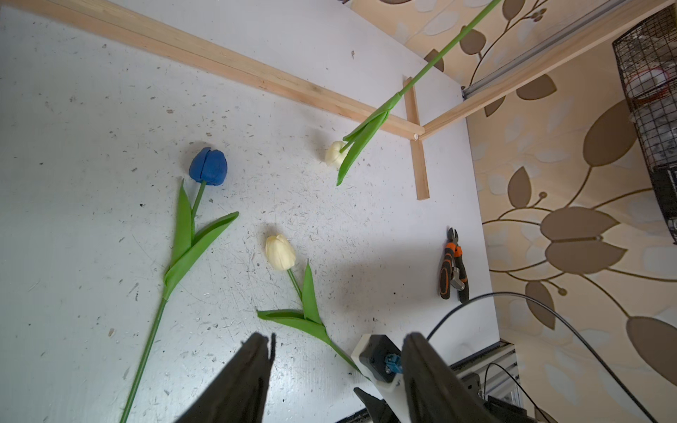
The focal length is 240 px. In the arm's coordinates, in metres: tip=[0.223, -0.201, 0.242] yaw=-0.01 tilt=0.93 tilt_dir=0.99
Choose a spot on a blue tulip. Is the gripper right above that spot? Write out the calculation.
Blue tulip: pixel (208, 171)
Where the gripper would land: (221, 302)
Offset right in the picture ≈ -0.036 m
Offset up in the picture ≈ 0.135 m
Picture right, in the arm's axes = (cos(yaw), sin(yaw)) = (cos(-0.01), sin(-0.01)) = (1.000, -0.010)
Picture up, in the arm's axes = (-sin(yaw), cos(yaw)) = (0.010, 1.000)
Move = offset right × picture right + offset up × picture up = -0.036 × (1.000, -0.010) + 0.135 × (0.010, 1.000) = (-0.035, 0.135) m
New position = tip + move = (0.223, -0.201) + (-0.035, 0.135) = (0.188, -0.066) m
Length of the move = √((-0.035)² + 0.135²) = 0.139 m
Lined up (within 0.02 m)? 0.139 ≥ 0.02, so no
